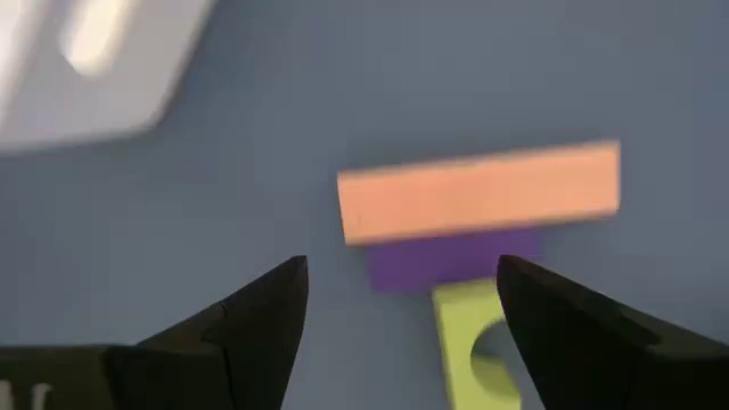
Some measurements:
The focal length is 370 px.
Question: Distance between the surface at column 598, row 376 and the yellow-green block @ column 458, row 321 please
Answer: 0.102 m

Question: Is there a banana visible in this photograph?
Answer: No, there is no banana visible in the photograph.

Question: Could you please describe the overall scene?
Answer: Salmon, purple and yellow-green blocks rest close together on a grey-blue surface. Two dark gripper fingers extend into the view from the bottom, and part of a pale grey object with a slot-like opening appears in the upper left corner.

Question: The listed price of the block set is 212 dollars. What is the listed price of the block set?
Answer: The listed price of the block set is 212 dollars.

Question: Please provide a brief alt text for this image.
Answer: Colored blocks near a dark gripper

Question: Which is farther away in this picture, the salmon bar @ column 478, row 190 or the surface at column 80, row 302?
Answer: the surface at column 80, row 302

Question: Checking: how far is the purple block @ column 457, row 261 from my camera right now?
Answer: 0.179 m

